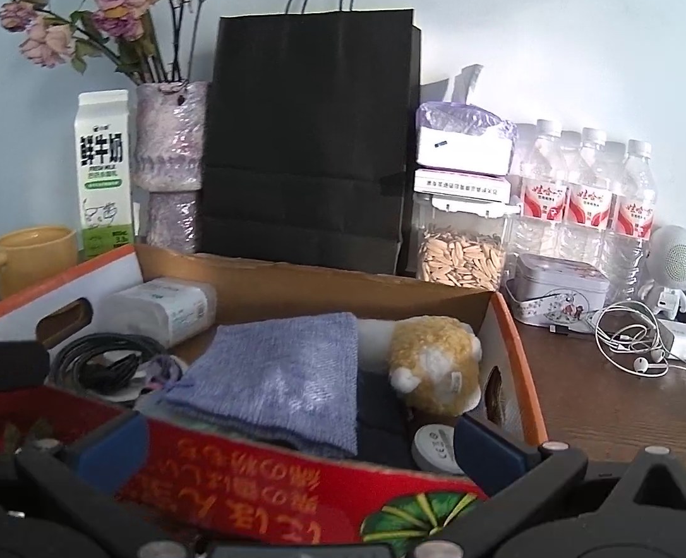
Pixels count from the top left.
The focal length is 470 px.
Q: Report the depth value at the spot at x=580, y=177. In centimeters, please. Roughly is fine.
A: 53
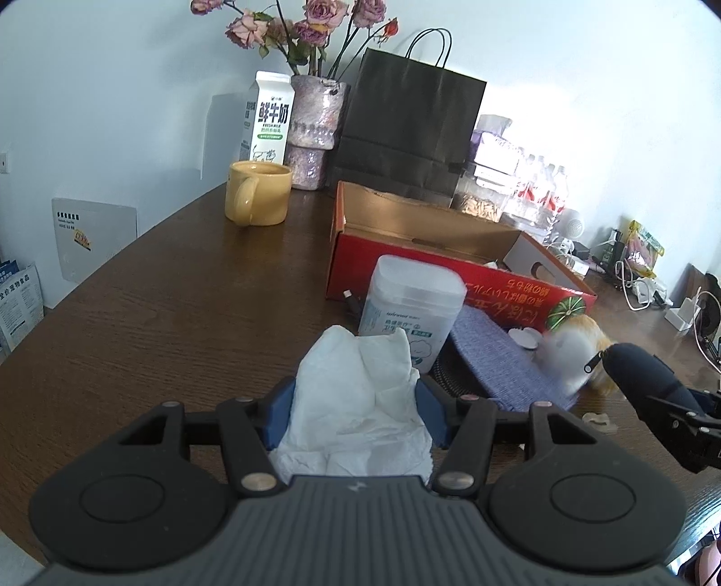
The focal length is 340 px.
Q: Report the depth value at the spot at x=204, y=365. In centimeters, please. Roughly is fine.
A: 22
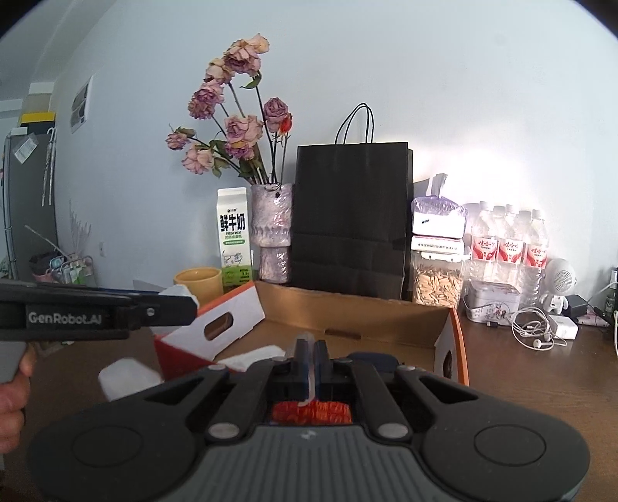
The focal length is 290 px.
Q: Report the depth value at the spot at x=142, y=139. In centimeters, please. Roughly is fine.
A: 98
